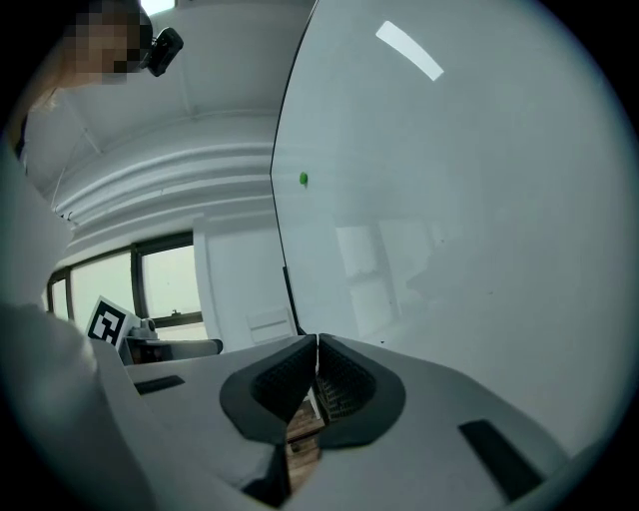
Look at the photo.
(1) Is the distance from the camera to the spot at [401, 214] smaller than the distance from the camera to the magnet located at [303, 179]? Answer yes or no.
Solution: Yes.
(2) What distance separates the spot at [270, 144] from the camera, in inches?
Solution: 36.1in.
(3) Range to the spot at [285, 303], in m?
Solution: 1.289m.
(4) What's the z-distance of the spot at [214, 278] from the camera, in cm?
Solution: 114.7cm.
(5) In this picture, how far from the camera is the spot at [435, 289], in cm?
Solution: 11.0cm.
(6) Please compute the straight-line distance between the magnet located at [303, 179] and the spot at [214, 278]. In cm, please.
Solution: 124.0cm.
